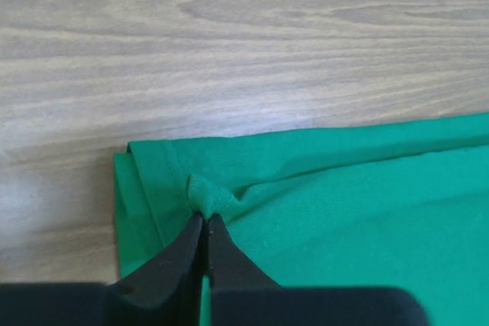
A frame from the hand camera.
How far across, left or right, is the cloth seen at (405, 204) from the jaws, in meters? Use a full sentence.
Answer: The left/right displacement of the cloth seen at (405, 204) relative to the tool tip is 0.151m right.
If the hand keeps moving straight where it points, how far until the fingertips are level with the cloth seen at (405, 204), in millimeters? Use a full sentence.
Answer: The along-axis distance from the fingertips to the cloth seen at (405, 204) works out to 79mm.
